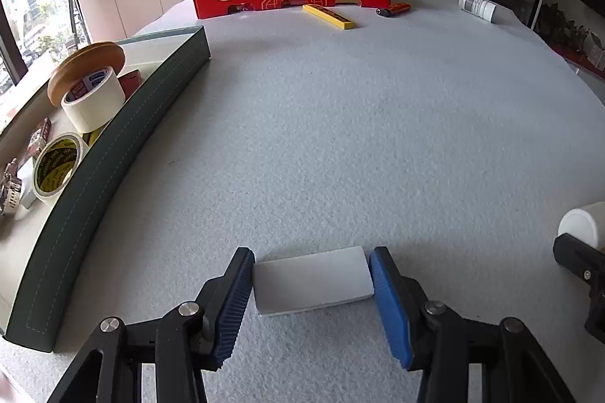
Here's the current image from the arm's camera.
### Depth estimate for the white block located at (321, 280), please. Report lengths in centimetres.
10.8 cm.

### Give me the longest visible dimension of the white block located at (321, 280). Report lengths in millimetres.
48 mm.

